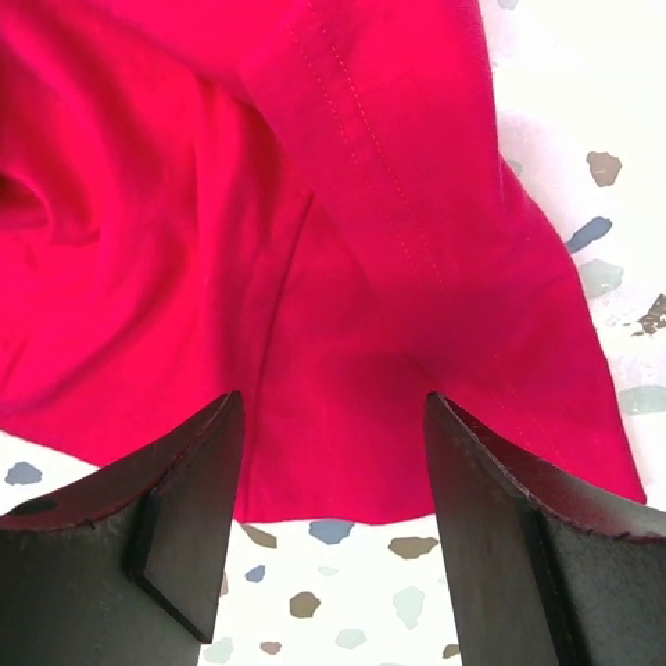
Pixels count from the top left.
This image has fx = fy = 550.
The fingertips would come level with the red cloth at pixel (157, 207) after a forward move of 6.1 cm.
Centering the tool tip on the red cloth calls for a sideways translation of 5.6 cm left.
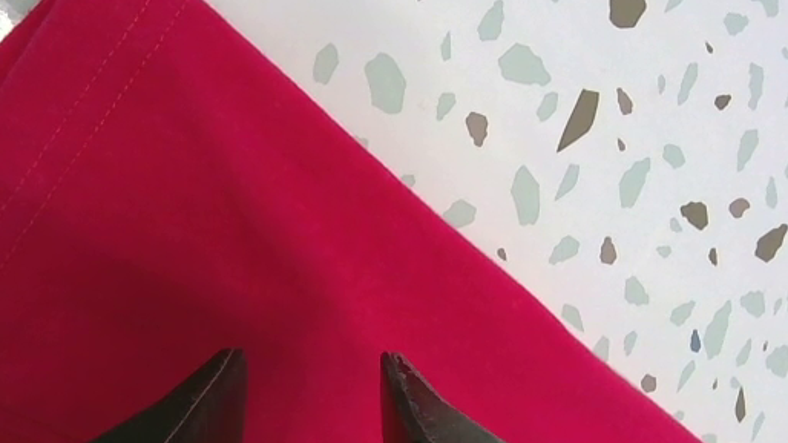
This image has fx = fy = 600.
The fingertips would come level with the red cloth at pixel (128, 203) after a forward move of 2.9 cm.
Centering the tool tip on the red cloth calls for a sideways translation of 4.5 cm left.
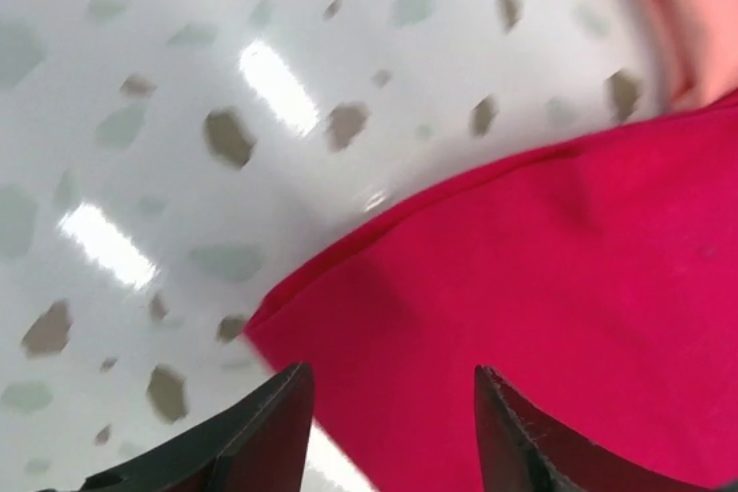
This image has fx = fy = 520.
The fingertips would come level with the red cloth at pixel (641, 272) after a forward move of 6.8 cm.
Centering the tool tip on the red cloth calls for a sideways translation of 10.1 cm right.
